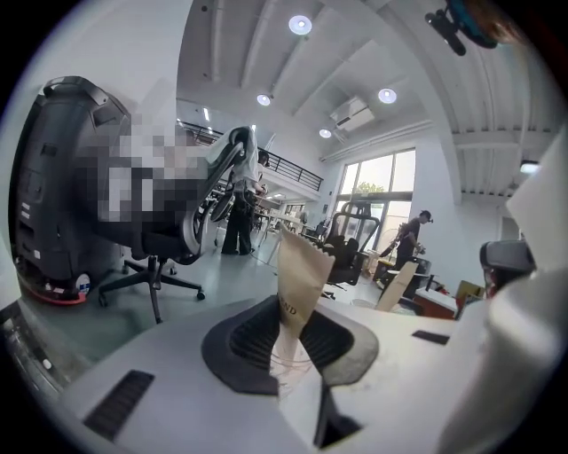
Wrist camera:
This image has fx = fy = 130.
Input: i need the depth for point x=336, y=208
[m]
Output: 5.334 metres
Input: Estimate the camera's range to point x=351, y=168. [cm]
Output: 509.2 centimetres
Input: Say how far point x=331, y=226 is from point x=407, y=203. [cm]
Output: 347.6 centimetres
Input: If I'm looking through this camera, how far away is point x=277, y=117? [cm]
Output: 495.0 centimetres
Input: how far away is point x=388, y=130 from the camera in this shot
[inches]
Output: 124.3 inches
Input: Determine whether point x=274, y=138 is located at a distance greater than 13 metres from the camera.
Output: no
